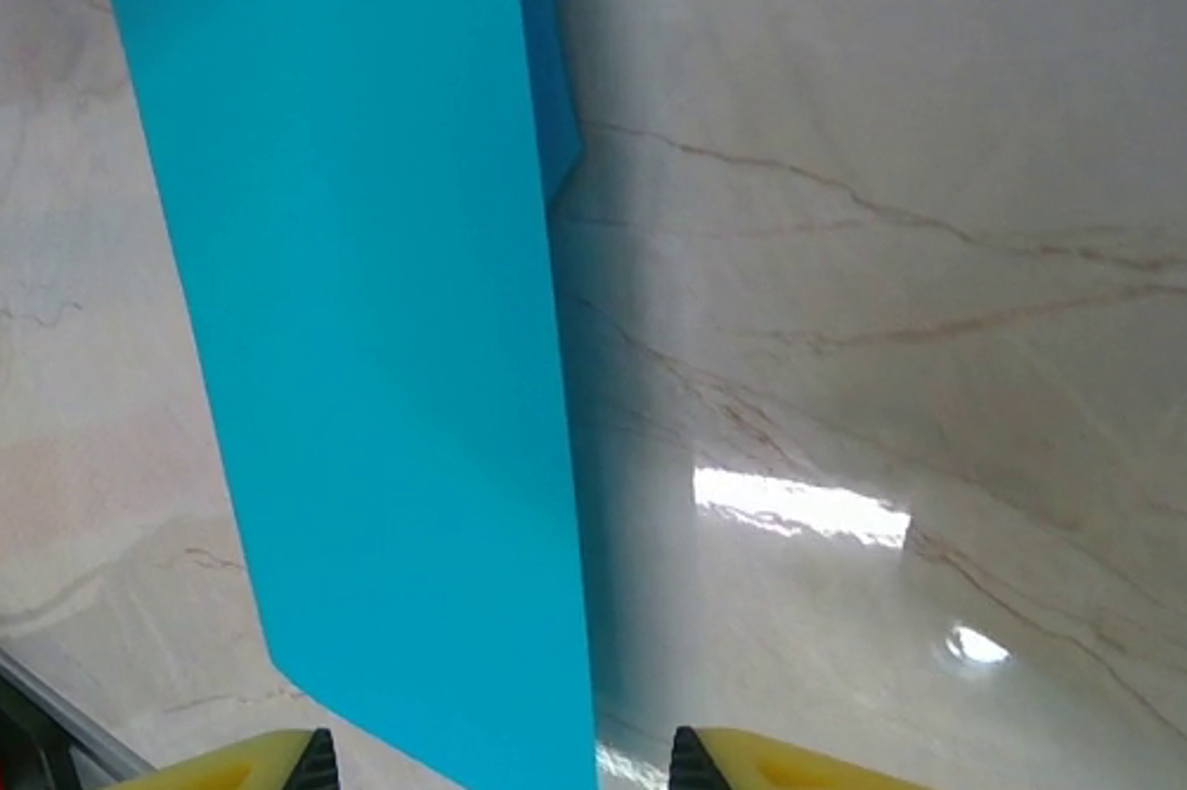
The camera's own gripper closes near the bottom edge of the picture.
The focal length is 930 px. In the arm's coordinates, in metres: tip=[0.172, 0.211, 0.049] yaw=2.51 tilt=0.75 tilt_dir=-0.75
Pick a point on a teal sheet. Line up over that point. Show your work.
Teal sheet: pixel (318, 8)
Spot straight below the gripper: (720, 603)
Gap right in the picture ≈ -0.063 m
Gap up in the picture ≈ 0.074 m
Picture right, in the arm's axes = (cos(yaw), sin(yaw)) = (cos(2.51), sin(2.51)) = (-0.807, 0.590)
Picture up, in the arm's axes = (-sin(yaw), cos(yaw)) = (-0.590, -0.807)
Move = gap right * picture right + gap up * picture up = -0.063 * (-0.807, 0.590) + 0.074 * (-0.590, -0.807) = (0.007, -0.097) m
New position = tip + move = (0.172, 0.211) + (0.007, -0.097) = (0.179, 0.114) m
Length of the move = sqrt(0.007^2 + (-0.097)^2) = 0.097 m
Already lined up (within 0.02 m)? 0.097 >= 0.02, so no
